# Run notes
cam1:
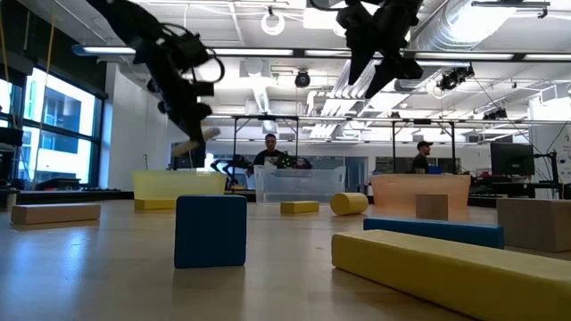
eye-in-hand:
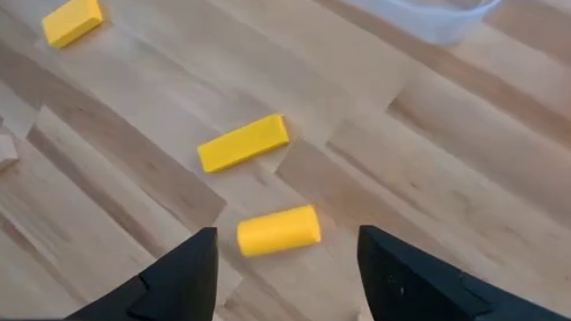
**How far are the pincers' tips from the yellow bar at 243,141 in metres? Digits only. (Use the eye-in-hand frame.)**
0.21

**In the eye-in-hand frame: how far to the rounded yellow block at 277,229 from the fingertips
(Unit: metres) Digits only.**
0.18

